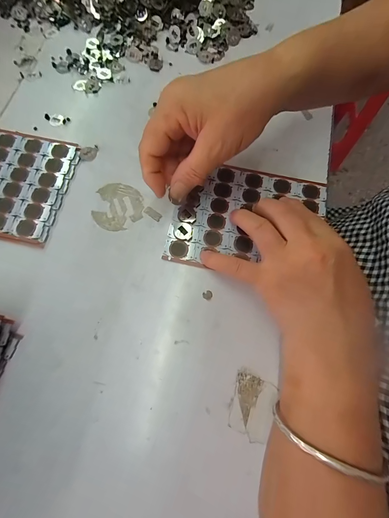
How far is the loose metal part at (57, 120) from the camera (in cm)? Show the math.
Opposite edges: (44, 118), (70, 121)
Actual size ≈ 3.0 cm
Size in pixels = √((70 - 44)² + (121 - 118)²) = 26 px
Focal length ≈ 240 px
Distance from the camera = focal length · actual size / size in pixels = 240 · 3.0 / 26 = 27.7 cm
